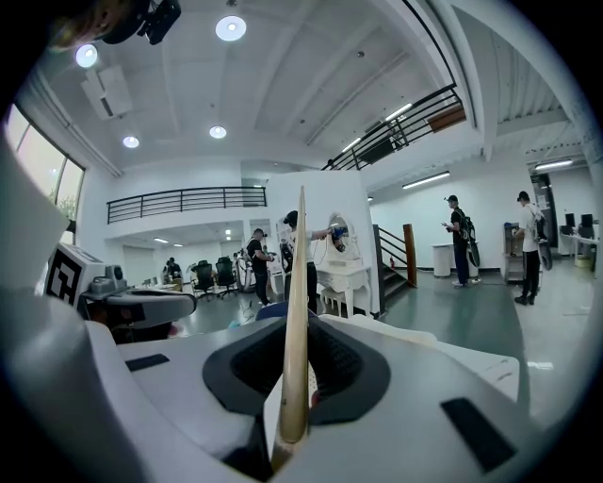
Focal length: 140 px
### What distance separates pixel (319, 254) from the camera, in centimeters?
Approximately 253.6 centimeters.

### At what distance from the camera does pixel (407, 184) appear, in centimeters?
Approximately 301.5 centimeters.

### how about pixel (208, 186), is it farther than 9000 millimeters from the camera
No.

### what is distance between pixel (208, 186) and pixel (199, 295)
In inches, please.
Approximately 140.4 inches.

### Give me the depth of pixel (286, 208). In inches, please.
Approximately 135.3 inches.

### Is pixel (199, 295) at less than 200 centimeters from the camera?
No.

